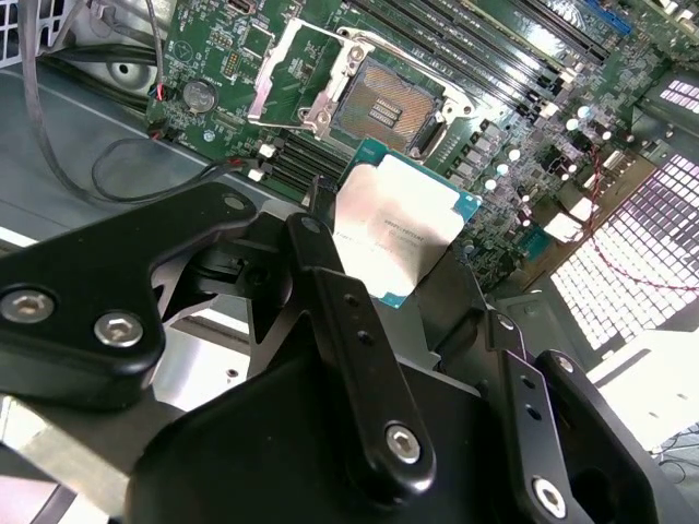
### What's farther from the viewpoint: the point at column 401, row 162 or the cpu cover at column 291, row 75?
the cpu cover at column 291, row 75

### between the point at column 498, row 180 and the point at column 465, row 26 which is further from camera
the point at column 498, row 180

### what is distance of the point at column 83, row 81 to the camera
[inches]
roughly 11.7in

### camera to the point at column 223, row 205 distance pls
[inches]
roughly 4.0in

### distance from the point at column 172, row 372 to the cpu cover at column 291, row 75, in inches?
roughly 10.9in

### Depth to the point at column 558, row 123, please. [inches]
roughly 11.5in

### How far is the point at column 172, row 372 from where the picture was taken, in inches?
roughly 15.4in

